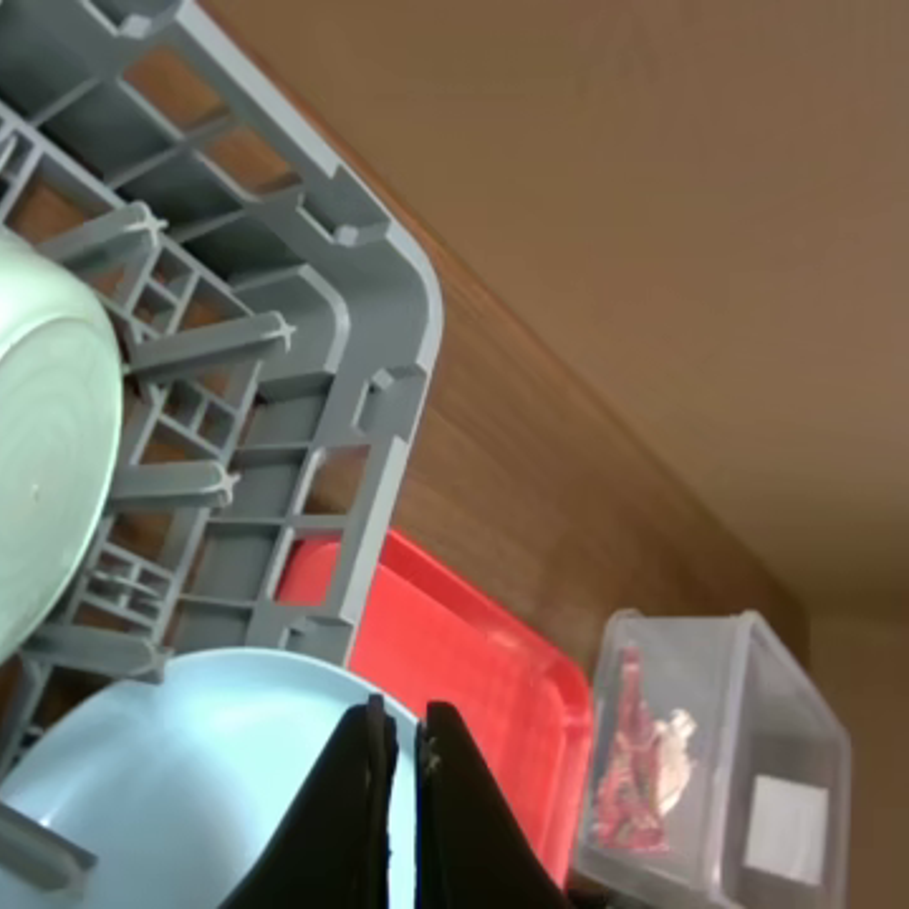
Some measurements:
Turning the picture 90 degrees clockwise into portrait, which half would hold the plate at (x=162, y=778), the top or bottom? Top.
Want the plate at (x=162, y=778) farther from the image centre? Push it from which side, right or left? Right.
